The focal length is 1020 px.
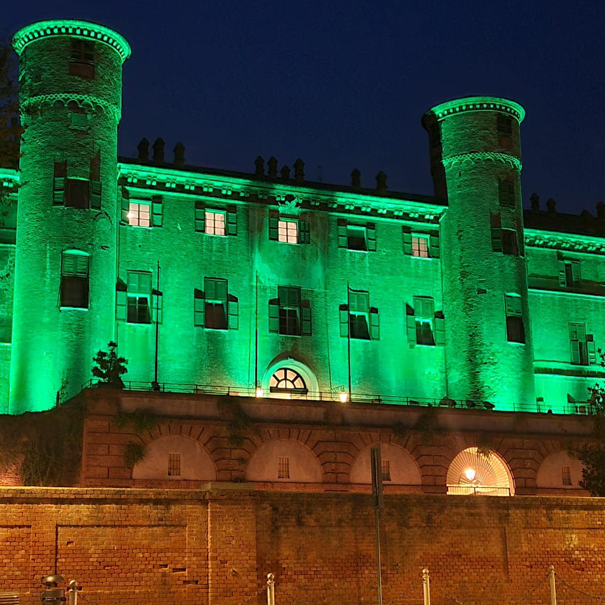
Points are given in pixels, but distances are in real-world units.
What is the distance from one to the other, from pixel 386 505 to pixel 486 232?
31.6 m

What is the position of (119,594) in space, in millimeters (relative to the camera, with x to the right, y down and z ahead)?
(-3341, 5309, 18695)

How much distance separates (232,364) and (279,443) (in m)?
8.87

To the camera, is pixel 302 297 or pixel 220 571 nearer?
pixel 220 571

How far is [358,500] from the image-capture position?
21.4m

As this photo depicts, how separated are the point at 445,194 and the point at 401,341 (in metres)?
10.1

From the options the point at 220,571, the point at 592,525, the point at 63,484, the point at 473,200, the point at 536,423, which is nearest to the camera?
the point at 220,571

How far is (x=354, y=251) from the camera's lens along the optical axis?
5114 centimetres

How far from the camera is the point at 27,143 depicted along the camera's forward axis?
44.0 metres

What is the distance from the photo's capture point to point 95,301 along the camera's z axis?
42622 millimetres

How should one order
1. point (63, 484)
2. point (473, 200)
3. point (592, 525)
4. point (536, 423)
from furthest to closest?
point (473, 200), point (536, 423), point (63, 484), point (592, 525)

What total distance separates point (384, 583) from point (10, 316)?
27387mm

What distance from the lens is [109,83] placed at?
45326 mm

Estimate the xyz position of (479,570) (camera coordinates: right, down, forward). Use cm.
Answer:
(382, 579, 2225)

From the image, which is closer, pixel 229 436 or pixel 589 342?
pixel 229 436

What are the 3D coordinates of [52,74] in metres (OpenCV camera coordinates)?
(-10.83, -9.89, 44.09)

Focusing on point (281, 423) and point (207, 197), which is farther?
point (207, 197)

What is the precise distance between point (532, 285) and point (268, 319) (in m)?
15.4

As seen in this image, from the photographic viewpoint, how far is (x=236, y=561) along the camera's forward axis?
778 inches

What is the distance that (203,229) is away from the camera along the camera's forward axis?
48.1m

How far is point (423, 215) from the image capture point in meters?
53.1

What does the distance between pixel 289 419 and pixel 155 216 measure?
43.9 ft

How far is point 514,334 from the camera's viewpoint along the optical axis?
165 ft
